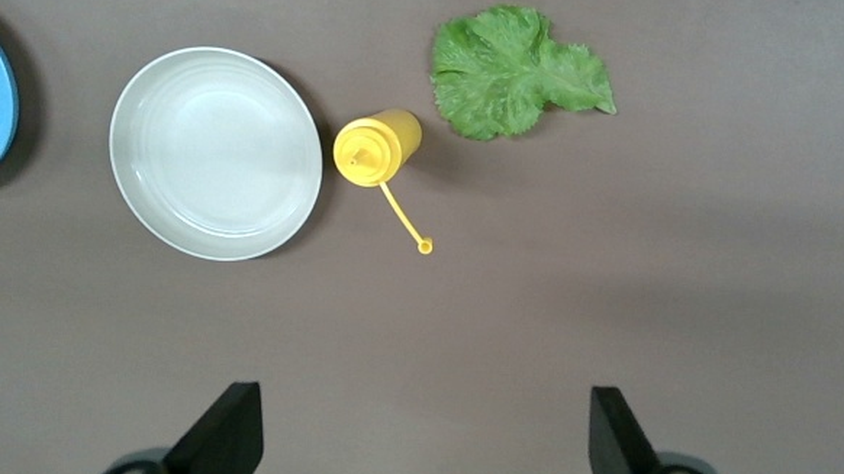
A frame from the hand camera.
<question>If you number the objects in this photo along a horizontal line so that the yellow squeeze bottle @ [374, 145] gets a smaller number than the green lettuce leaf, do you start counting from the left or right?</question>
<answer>left</answer>
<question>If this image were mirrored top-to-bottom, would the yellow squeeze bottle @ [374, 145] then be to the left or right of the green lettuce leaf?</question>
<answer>left</answer>
